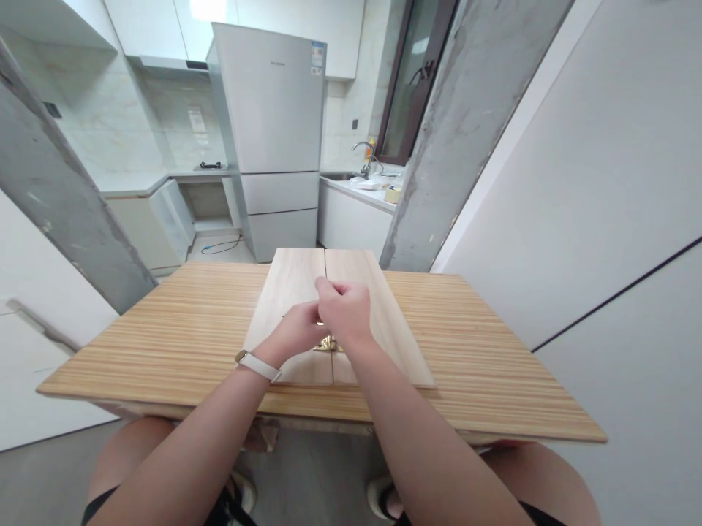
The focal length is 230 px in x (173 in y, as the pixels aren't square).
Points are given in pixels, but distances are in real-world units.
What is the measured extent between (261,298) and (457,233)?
63.4 centimetres

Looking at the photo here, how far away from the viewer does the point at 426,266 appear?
2.920 ft

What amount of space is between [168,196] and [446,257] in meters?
1.93

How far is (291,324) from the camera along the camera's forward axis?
1.058 ft

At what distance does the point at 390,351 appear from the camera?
0.45m

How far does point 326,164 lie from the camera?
2.39 meters

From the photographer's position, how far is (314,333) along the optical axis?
0.33 m

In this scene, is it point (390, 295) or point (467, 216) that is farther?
point (467, 216)

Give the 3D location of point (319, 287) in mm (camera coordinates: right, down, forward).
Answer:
(-43, 42, 299)

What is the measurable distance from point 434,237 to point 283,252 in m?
0.51

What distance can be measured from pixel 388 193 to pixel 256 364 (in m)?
1.11

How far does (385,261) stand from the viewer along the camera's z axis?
1084 mm

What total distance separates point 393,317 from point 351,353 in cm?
26.4

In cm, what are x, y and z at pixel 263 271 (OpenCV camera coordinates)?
(-26.2, 3.3, 65.0)

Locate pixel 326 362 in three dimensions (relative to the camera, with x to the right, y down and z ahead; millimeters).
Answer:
(-45, 232, 405)

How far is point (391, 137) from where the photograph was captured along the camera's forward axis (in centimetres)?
197.5

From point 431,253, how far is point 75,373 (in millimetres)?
967

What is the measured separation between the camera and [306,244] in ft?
6.05

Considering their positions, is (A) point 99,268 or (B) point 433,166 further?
(B) point 433,166

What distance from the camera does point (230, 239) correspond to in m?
2.19
